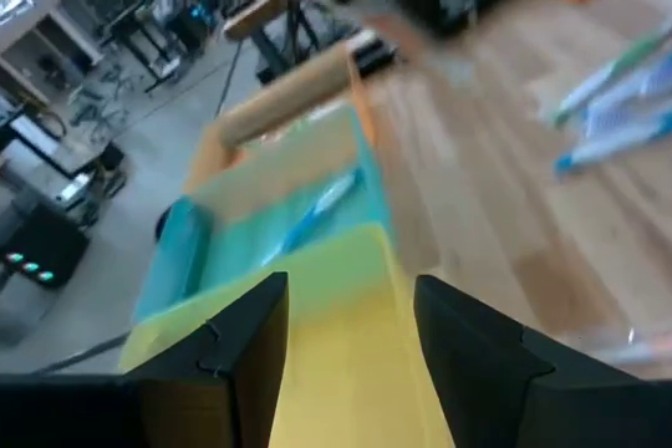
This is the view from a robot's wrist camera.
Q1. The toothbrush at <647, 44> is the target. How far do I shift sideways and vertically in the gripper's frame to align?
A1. Right: 0.275 meters, up: 0.087 meters.

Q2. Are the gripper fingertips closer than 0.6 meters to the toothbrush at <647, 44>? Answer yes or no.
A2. Yes.

